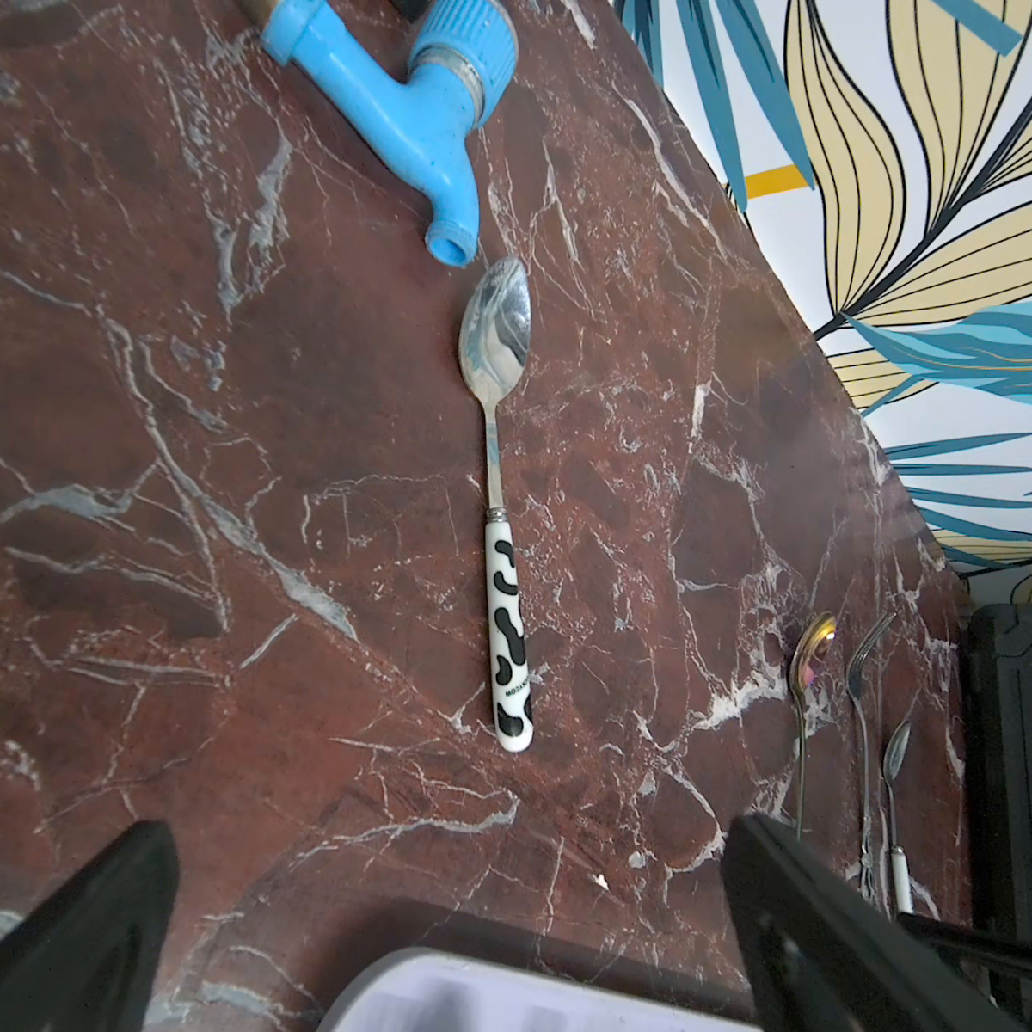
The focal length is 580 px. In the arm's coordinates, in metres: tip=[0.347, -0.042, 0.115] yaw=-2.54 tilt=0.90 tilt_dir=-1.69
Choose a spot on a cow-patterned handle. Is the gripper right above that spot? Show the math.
Cow-patterned handle: pixel (511, 675)
Where the gripper would land: (235, 741)
Offset right in the image ≈ 0.098 m
Offset up in the image ≈ 0.013 m
Image right, in the arm's axes = (cos(yaw), sin(yaw)) = (cos(-2.54), sin(-2.54)) = (-0.824, -0.566)
Image up, in the arm's axes = (-sin(yaw), cos(yaw)) = (0.566, -0.824)
Move = offset right * image right + offset up * image up = 0.098 * (-0.824, -0.566) + 0.013 * (0.566, -0.824) = (-0.073, -0.066) m
Target = tip + move = (0.347, -0.042) + (-0.073, -0.066) = (0.274, -0.108) m
Length of the move = sqrt((-0.073)^2 + (-0.066)^2) = 0.098 m
Lined up (within 0.02 m)? 0.098 >= 0.02, so no
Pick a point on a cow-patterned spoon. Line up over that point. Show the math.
Cow-patterned spoon: pixel (493, 353)
Where the gripper would land: (235, 741)
Offset right in the image ≈ 0.089 m
Offset up in the image ≈ 0.131 m
Image right, in the arm's axes = (cos(yaw), sin(yaw)) = (cos(-2.54), sin(-2.54)) = (-0.824, -0.566)
Image up, in the arm's axes = (-sin(yaw), cos(yaw)) = (0.566, -0.824)
Move = offset right * image right + offset up * image up = 0.089 * (-0.824, -0.566) + 0.131 * (0.566, -0.824) = (0.001, -0.158) m
Target = tip + move = (0.347, -0.042) + (0.001, -0.158) = (0.348, -0.200) m
Length of the move = sqrt(0.001^2 + (-0.158)^2) = 0.158 m
Lined up before moving (within 0.02 m)? 0.158 >= 0.02, so no
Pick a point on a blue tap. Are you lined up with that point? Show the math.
Blue tap: pixel (413, 119)
Where the gripper would land: (235, 741)
Offset right in the image ≈ 0.043 m
Offset up in the image ≈ 0.199 m
Image right, in the arm's axes = (cos(yaw), sin(yaw)) = (cos(-2.54), sin(-2.54)) = (-0.824, -0.566)
Image up, in the arm's axes = (-sin(yaw), cos(yaw)) = (0.566, -0.824)
Move = offset right * image right + offset up * image up = 0.043 * (-0.824, -0.566) + 0.199 * (0.566, -0.824) = (0.077, -0.188) m
Target = tip + move = (0.347, -0.042) + (0.077, -0.188) = (0.424, -0.230) m
Length of the move = sqrt(0.077^2 + (-0.188)^2) = 0.203 m
Lined up (within 0.02 m)? 0.203 >= 0.02, so no
